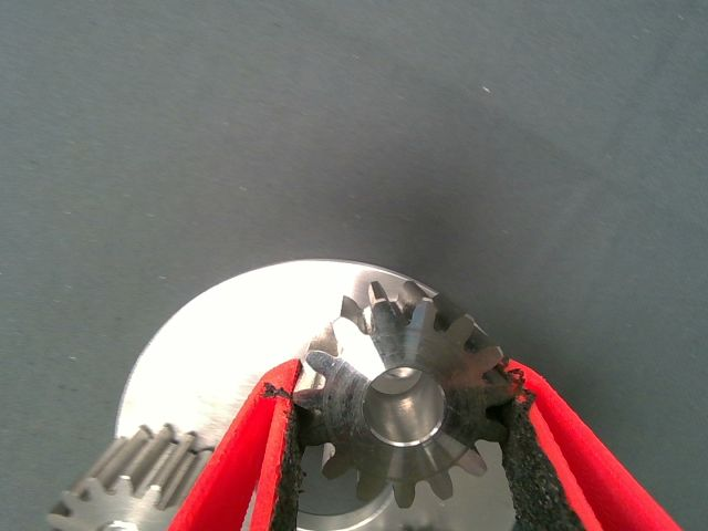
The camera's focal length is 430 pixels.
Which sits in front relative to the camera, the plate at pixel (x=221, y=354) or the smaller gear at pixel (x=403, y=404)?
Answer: The smaller gear, I think.
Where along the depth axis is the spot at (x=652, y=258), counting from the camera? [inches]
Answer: Estimated at 5.6 in.
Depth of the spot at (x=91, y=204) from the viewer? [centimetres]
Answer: The spot at (x=91, y=204) sits about 13.0 cm away.
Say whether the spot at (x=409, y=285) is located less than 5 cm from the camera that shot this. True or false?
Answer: false
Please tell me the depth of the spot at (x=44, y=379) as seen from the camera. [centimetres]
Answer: 13.7 cm from the camera.
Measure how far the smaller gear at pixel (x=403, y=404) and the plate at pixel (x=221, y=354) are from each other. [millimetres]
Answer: Close to 74 mm.
